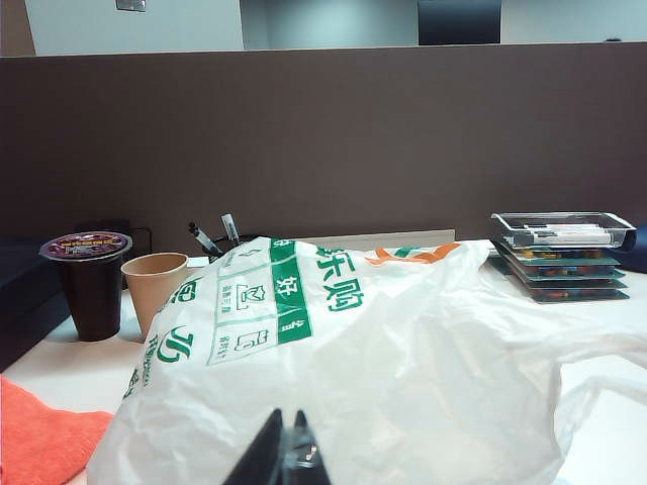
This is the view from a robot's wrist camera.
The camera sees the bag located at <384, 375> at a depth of 27.6 cm.
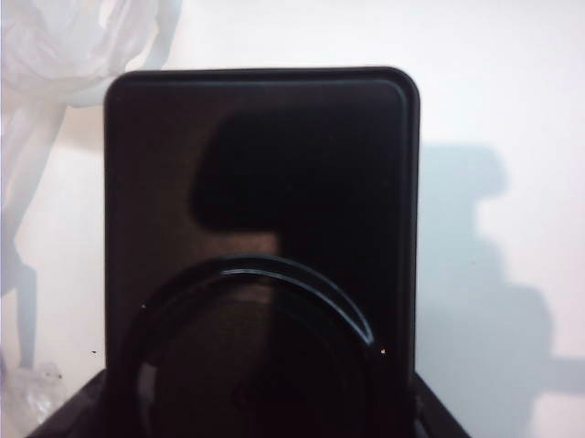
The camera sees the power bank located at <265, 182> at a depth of 8.5 cm.
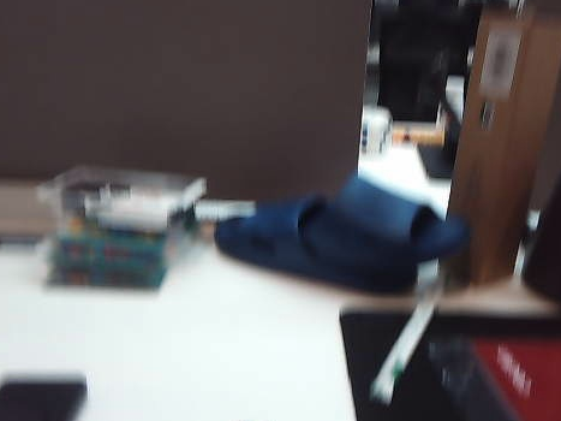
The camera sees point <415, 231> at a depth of 60.8 cm.
